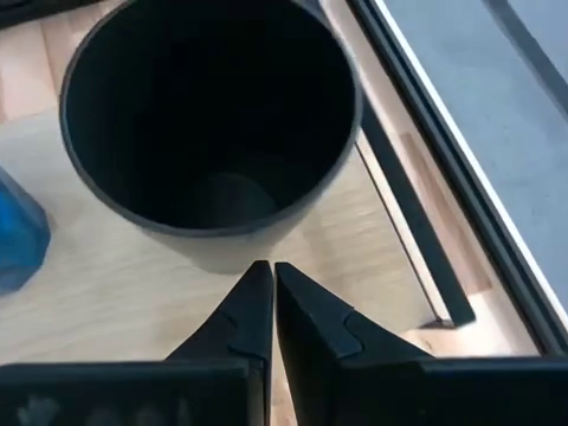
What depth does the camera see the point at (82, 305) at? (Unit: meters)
0.198 m from the camera.
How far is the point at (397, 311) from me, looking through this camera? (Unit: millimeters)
Maybe 216 mm.
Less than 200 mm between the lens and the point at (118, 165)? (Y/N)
Y.
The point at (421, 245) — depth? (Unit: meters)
Depth: 0.202 m.
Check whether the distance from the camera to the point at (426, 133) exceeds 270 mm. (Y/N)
Y.
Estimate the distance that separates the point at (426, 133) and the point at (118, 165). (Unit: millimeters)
360 mm or so.
